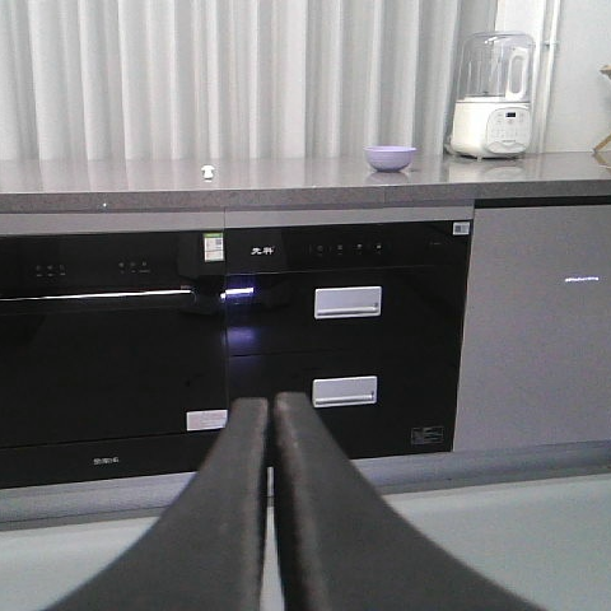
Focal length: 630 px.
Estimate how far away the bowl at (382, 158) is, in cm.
157.5
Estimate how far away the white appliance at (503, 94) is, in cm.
187.2
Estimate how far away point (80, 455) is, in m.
1.52
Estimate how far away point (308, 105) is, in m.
1.96
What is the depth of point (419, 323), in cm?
153.9
